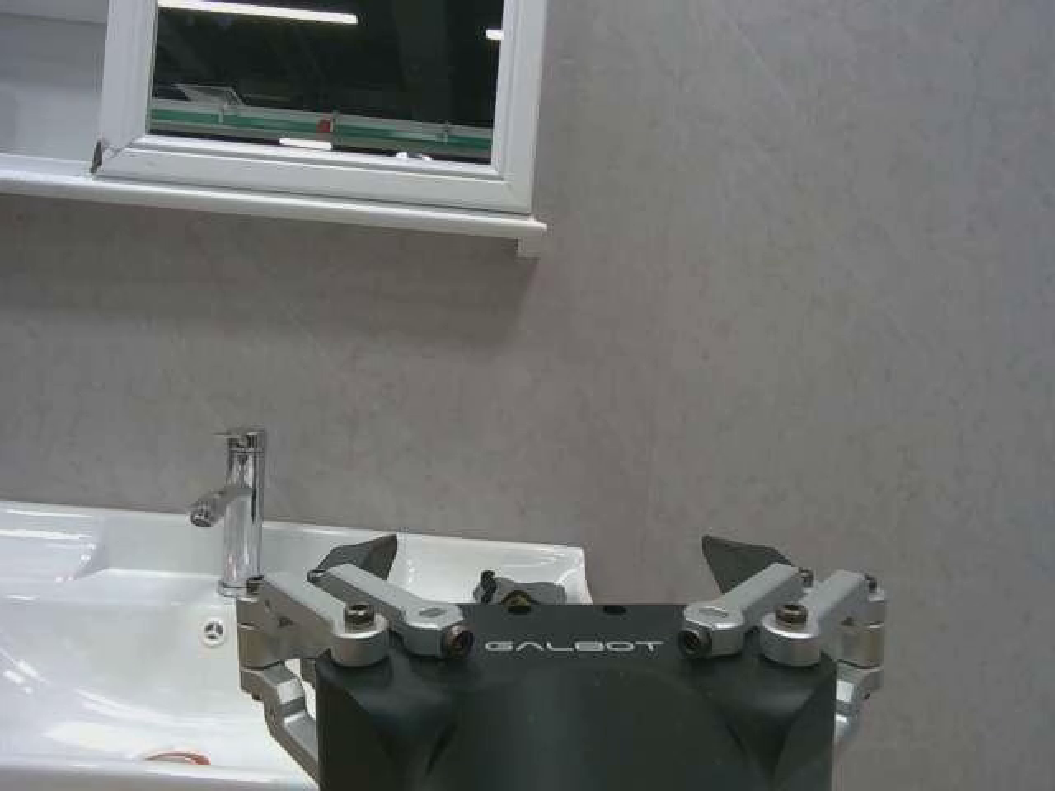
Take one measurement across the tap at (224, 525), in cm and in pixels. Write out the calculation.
Actual size ≈ 18.7 cm
Edges: (222, 593), (229, 430)
Size in pixels = √((229 - 222)² + (593 - 430)²) = 163 px
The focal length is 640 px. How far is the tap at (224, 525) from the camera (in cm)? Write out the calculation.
Depth = focal length · actual size / size in pixels = 640 · 18.7 / 163 = 73.4 cm
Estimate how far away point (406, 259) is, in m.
0.796
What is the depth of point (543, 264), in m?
0.802
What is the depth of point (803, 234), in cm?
80.9
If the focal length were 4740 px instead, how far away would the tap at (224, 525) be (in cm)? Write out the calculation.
Depth = focal length · actual size / size in pixels = 4740 · 18.7 / 163 = 543.8 cm
